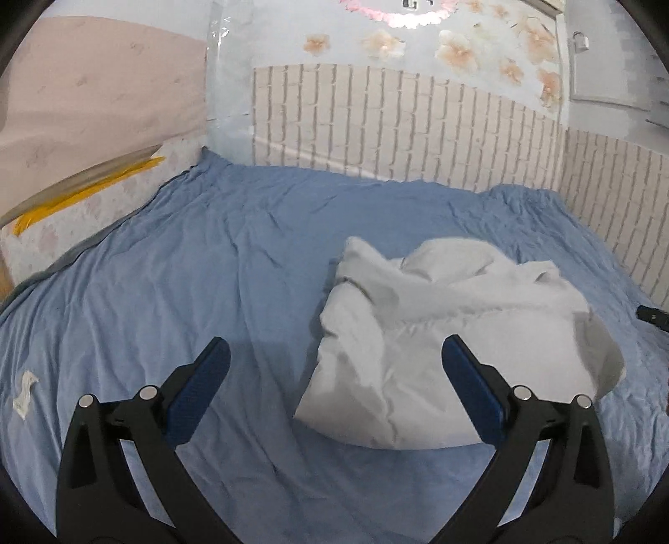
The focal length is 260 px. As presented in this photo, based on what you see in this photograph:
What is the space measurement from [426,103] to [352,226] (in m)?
0.863

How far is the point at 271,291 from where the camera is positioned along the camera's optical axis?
0.488 meters

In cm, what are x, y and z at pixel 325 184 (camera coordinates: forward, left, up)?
(108.4, 3.3, 36.8)

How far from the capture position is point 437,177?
1259 millimetres

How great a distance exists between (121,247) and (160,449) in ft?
2.626

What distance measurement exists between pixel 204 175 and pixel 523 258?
1360 mm

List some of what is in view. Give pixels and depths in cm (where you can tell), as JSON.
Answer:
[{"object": "small white scrap", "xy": [25, 393]}, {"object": "pinkish headboard", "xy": [84, 92]}, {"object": "blue bed sheet", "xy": [188, 272], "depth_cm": 51.3}, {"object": "white garment", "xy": [439, 335]}]

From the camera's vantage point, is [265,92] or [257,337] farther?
[265,92]

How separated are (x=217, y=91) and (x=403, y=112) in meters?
1.005

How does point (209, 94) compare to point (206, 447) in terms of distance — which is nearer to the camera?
point (206, 447)

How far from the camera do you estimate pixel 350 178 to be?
3.883 feet

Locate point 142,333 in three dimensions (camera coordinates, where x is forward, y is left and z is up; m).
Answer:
(0.353, 0.330, -0.111)

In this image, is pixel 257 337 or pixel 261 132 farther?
pixel 261 132

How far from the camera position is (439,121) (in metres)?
1.092

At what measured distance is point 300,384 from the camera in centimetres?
32.6

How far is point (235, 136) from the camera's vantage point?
1.229m

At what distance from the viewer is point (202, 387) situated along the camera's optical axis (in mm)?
78

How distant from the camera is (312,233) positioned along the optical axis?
28.06 inches
